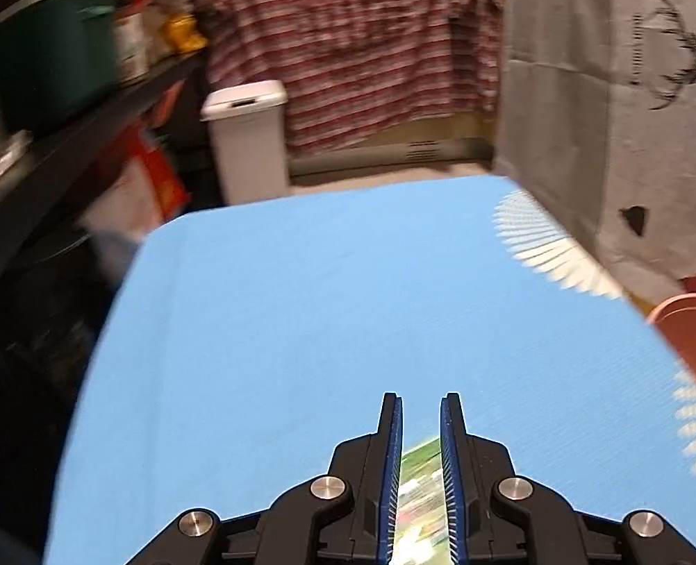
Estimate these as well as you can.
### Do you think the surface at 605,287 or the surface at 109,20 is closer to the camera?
the surface at 605,287

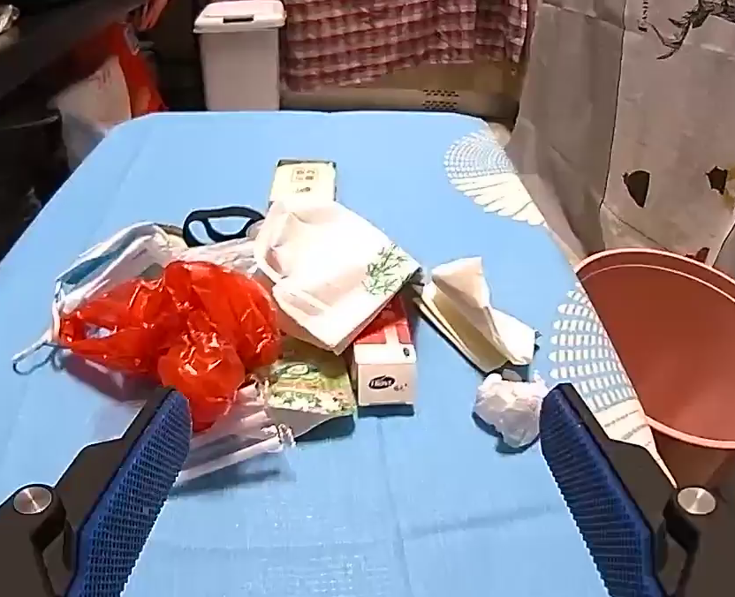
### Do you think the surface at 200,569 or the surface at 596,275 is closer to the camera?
the surface at 200,569

